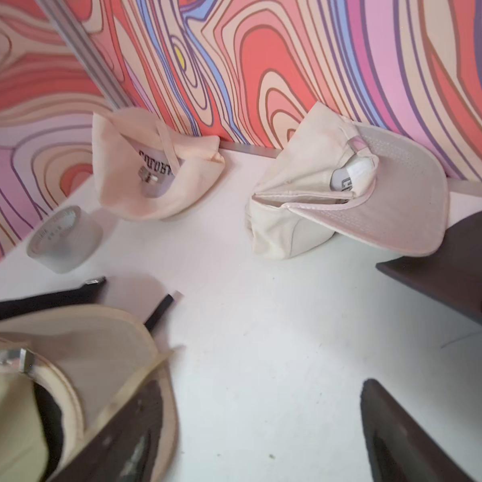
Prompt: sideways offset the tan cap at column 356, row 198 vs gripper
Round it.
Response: Right by 0.09 m

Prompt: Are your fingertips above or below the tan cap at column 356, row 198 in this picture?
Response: Below

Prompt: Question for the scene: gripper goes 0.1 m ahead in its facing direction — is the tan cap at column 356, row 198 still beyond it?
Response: Yes

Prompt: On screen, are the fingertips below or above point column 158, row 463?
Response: Above

